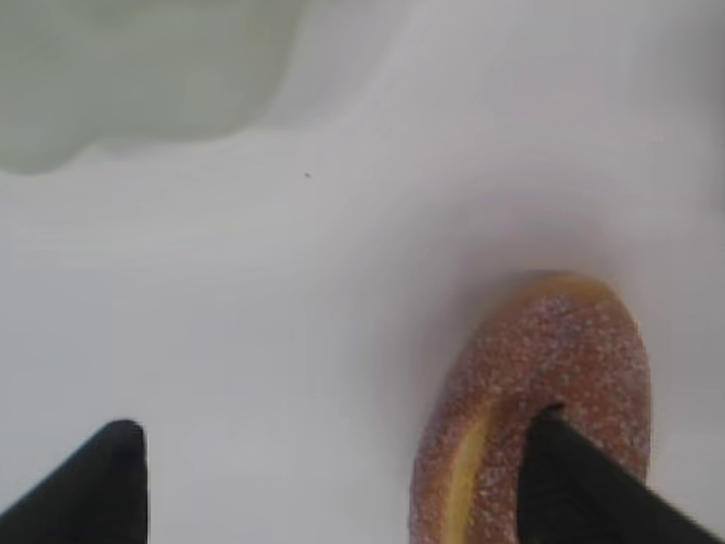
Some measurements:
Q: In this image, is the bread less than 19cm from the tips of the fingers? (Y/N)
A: Y.
